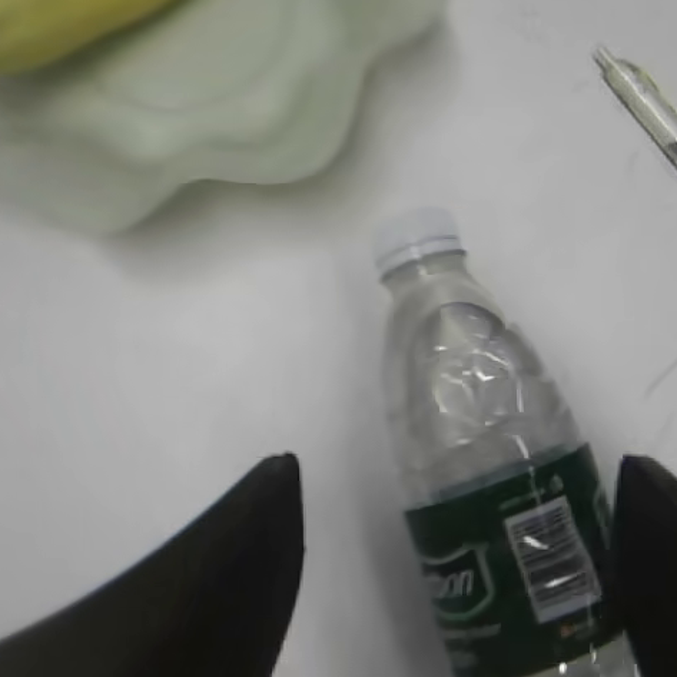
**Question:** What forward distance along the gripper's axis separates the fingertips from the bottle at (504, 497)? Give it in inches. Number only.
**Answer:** 3.1

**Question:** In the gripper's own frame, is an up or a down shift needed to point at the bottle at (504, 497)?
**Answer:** down

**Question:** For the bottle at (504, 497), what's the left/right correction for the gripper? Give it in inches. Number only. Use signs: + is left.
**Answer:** -0.7

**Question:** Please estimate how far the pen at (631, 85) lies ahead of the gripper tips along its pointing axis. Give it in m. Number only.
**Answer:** 0.217

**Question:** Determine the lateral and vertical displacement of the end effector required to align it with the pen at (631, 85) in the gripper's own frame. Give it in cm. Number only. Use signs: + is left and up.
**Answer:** [-7.8, 5.7]

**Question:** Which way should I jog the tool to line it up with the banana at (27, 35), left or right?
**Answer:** left

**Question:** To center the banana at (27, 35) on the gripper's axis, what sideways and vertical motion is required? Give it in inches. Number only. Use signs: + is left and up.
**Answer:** [5.8, 3.0]

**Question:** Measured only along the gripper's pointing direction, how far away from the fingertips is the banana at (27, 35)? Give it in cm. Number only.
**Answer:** 16.6

